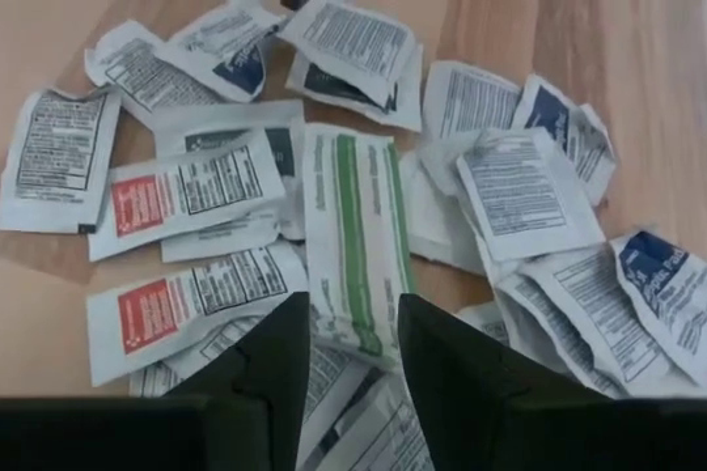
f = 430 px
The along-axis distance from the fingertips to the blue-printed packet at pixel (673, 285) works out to 3.6 centimeters.
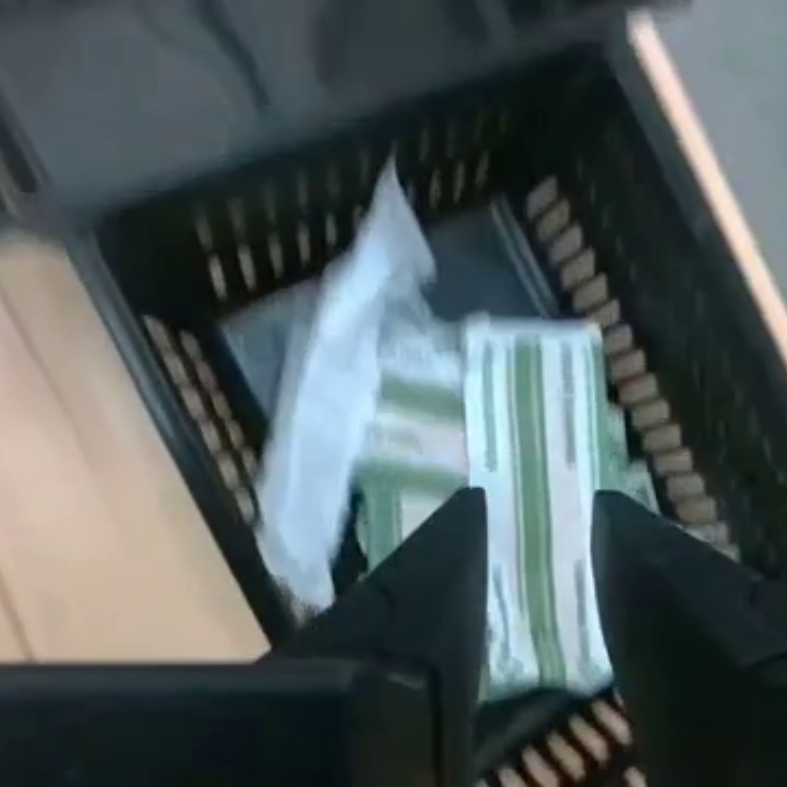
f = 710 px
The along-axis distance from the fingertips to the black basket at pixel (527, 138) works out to 8.7 centimeters.
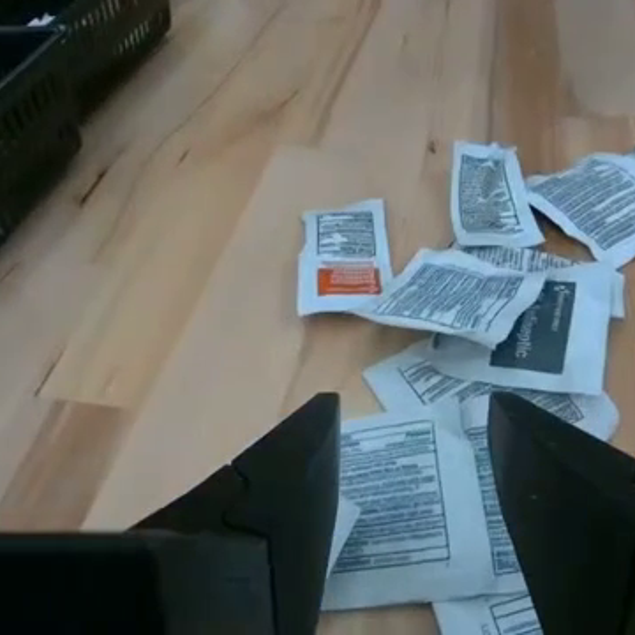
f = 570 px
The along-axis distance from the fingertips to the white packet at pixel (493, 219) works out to 11.8 centimeters.
